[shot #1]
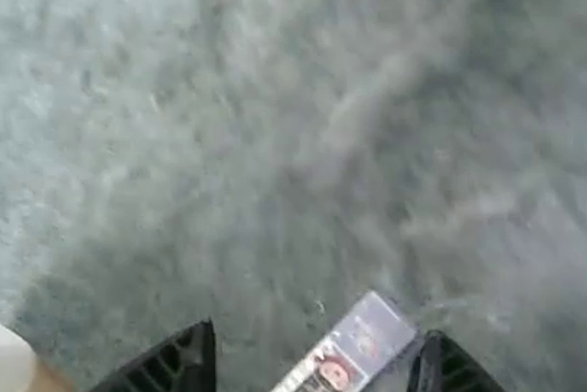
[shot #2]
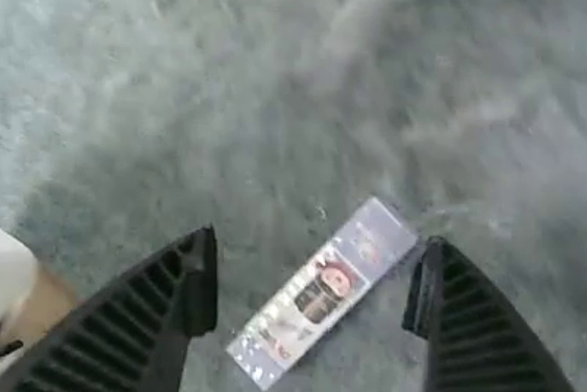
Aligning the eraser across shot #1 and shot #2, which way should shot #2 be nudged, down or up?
Down.

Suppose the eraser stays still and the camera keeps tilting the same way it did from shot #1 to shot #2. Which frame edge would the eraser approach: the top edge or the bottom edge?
The top edge.

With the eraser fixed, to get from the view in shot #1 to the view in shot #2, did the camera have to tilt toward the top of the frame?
No.

